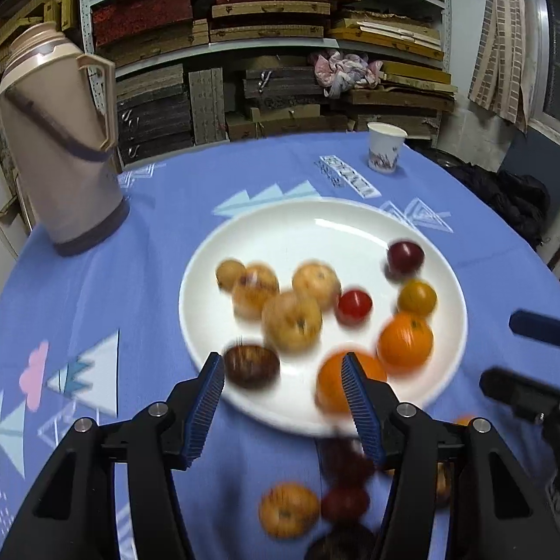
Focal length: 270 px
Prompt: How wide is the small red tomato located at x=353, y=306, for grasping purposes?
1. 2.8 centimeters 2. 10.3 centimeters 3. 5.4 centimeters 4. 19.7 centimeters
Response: 1

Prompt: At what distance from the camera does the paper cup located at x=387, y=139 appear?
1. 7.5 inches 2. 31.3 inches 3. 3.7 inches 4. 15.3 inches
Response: 4

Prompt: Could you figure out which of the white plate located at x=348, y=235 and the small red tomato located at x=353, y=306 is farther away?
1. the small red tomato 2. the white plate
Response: 2

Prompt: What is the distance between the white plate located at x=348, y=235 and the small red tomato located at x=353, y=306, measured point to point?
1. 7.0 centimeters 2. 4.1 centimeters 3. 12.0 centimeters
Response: 3

